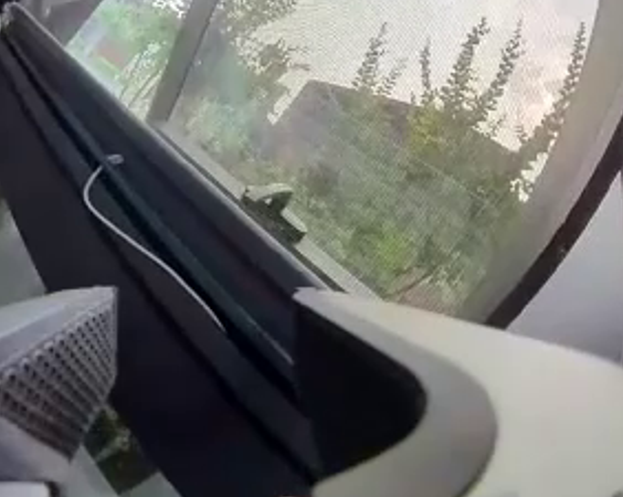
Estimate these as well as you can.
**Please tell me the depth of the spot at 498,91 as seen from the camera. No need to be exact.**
It's about 16 inches away.

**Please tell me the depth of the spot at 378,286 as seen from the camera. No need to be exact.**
It's about 21 inches away.

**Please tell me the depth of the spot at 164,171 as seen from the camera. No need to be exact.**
It's about 7 inches away.

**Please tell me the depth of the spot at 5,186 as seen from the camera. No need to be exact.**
It's about 8 inches away.

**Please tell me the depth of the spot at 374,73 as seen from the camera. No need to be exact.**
It's about 18 inches away.

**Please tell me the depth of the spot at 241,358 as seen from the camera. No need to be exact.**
It's about 6 inches away.

